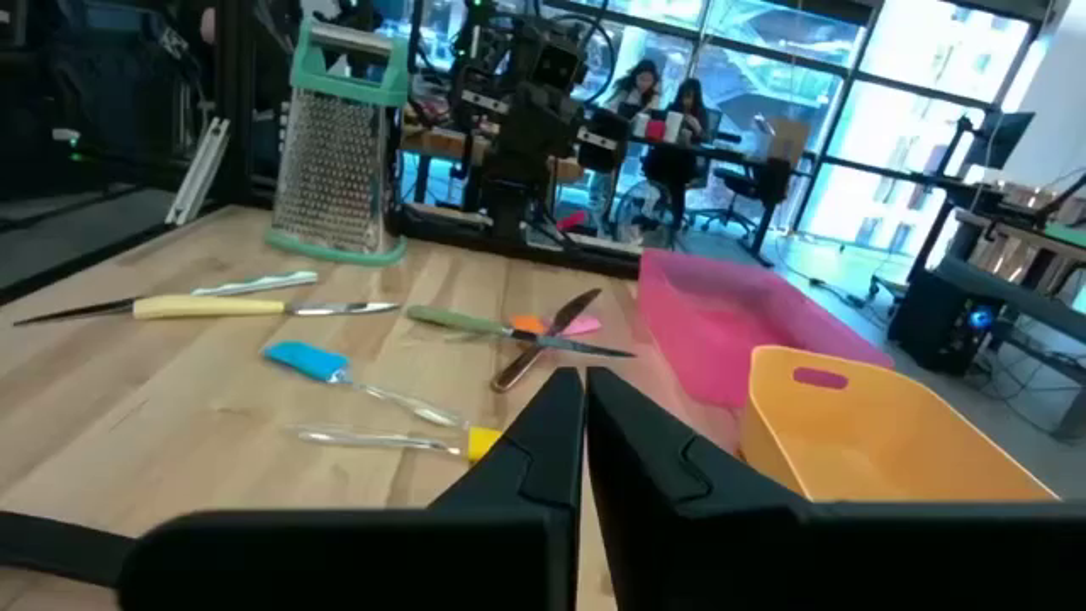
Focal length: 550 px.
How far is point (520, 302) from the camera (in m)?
0.619
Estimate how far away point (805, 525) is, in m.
0.038
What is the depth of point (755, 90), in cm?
432.5
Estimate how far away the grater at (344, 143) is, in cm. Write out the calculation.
Real span: about 11.5 cm
Edge pixels: (285, 134), (394, 151)
Span in the image = sqrt((394 - 285)^2 + (151 - 134)^2) = 110 px
Distance = focal length * real span / span in the image = 550 * 11.5 / 110 = 57.5 cm
